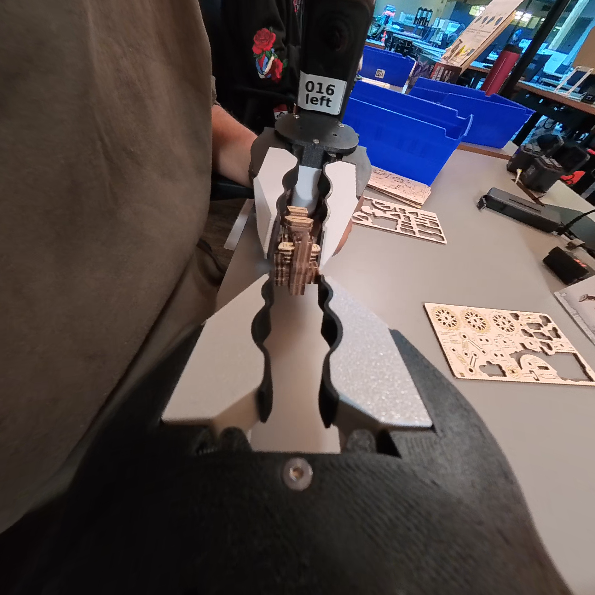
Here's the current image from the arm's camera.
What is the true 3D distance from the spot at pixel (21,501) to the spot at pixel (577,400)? roughly 16.5 inches
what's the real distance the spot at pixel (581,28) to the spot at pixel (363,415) roughly 263.4 inches
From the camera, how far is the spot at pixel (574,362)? roughly 10.7 inches
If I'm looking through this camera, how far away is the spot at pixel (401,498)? roughly 1.8 inches
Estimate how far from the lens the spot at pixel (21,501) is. roughly 4.7 inches
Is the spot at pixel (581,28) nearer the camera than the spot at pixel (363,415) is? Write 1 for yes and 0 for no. 0
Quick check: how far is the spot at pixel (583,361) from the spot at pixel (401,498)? roughly 14.5 inches
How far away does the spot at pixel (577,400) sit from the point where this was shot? roughly 9.5 inches
